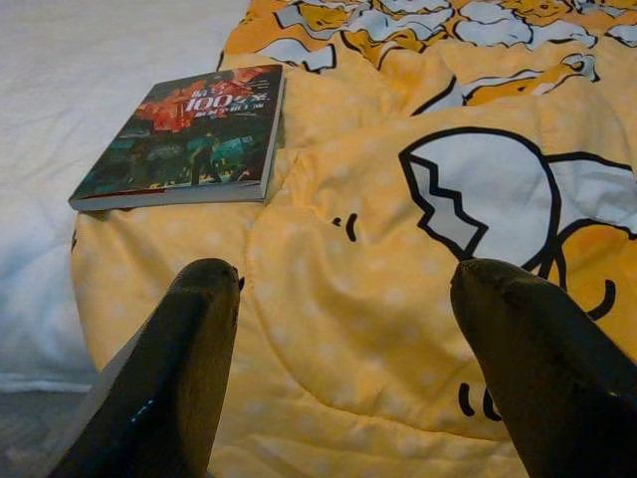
How far away from the viewer does the surface at (132, 259) sit, in inches? A rough figure will do. -> 10
If you measured straight from the surface at (498, 327) to the surface at (361, 349) with a ruler, what would you get, in inches? A rough figure will do. -> 6
Estimate the distance from the camera to the surface at (219, 406). Report lengths in inches. A rough figure will do. -> 3
What's the range from the camera to the surface at (35, 348), in inches? A rough figure will do. -> 11
Does the surface at (149, 332) appear deeper in the image than the surface at (465, 314)? Answer yes or no. -> no
Guess how far the surface at (361, 349) is from the lens. Report lengths in inches. A rough figure will do. -> 9
Distance from the surface at (132, 259) to the surface at (219, 406), in inches? A rough figure will do. -> 8
The surface at (498, 327): less than 1 inch from camera? Answer yes or no. -> no
